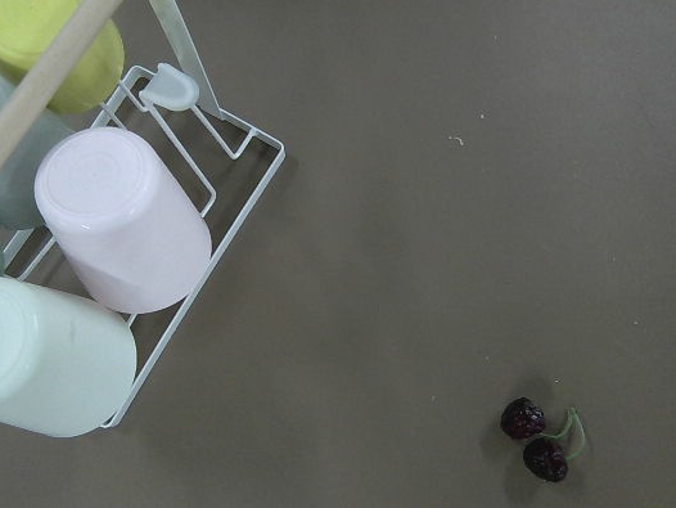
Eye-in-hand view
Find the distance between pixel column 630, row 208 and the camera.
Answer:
About 43.1 cm
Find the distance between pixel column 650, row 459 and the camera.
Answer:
About 39.2 cm
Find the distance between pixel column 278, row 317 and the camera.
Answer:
About 40.8 cm
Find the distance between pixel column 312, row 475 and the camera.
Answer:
About 38.5 cm
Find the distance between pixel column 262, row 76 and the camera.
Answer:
About 45.1 cm
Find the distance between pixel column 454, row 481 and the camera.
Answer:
About 38.6 cm
